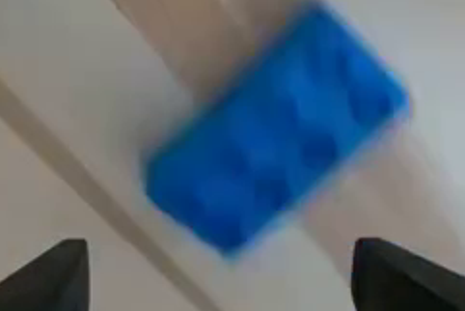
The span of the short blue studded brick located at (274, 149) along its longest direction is 6.7 cm.
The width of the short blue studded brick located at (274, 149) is 3.6 cm.
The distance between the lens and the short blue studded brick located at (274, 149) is 16.2 cm.
